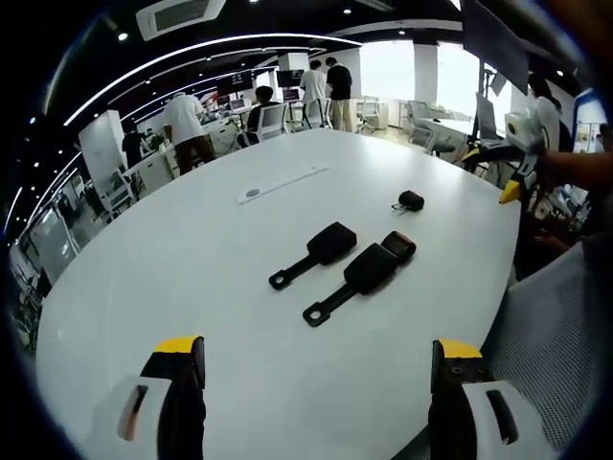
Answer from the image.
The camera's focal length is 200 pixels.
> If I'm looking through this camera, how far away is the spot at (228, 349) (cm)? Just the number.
23.0
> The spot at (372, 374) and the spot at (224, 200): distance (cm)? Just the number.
54.1
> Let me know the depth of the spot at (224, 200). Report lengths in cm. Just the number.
52.7
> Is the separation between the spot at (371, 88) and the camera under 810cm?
yes
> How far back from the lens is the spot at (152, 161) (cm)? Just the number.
220.1
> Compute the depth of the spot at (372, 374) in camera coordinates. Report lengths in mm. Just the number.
198
